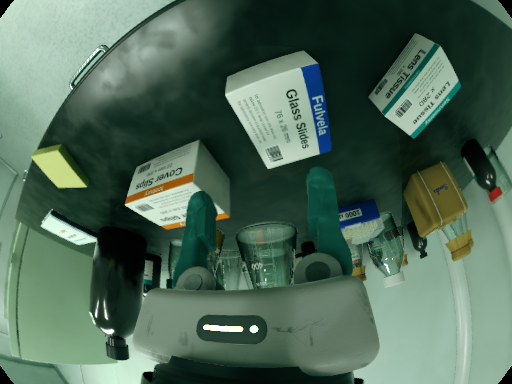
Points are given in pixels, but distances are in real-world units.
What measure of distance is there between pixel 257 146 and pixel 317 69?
71mm

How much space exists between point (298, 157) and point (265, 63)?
0.262 feet

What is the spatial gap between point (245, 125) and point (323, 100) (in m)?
0.06

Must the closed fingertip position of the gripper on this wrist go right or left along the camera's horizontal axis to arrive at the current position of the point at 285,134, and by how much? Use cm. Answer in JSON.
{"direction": "right", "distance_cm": 1.9}

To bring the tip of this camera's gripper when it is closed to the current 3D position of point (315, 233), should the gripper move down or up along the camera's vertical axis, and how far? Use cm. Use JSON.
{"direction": "down", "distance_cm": 2.0}

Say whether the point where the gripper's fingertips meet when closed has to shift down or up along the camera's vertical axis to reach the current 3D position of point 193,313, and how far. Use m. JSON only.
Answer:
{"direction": "down", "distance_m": 0.034}

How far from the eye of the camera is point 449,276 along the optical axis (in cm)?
40.4

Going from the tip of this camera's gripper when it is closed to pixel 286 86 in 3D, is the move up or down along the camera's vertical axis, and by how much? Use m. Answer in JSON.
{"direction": "up", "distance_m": 0.063}

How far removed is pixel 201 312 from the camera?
1.69 inches

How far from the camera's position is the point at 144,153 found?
167 mm

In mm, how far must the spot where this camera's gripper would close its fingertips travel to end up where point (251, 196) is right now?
135

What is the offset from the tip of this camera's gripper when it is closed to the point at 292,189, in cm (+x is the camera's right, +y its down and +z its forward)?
(4.8, -0.4, 12.8)

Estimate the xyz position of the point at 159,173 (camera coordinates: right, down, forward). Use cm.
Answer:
(-9.0, -1.7, 15.7)

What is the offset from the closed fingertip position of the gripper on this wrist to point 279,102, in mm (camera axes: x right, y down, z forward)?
(13, -56, -17)

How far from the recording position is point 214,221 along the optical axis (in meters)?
0.12

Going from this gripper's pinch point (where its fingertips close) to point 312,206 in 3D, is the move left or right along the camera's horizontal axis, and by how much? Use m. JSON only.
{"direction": "right", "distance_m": 0.026}

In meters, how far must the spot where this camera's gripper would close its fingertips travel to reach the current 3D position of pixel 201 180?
0.06

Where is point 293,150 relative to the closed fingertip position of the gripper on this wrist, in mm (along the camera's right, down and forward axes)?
(28, -34, 21)

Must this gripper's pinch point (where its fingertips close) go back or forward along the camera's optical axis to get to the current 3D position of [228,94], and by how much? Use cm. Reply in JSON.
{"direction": "back", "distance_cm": 2.4}

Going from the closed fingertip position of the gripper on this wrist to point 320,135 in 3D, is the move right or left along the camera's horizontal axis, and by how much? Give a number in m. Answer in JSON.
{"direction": "right", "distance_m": 0.047}
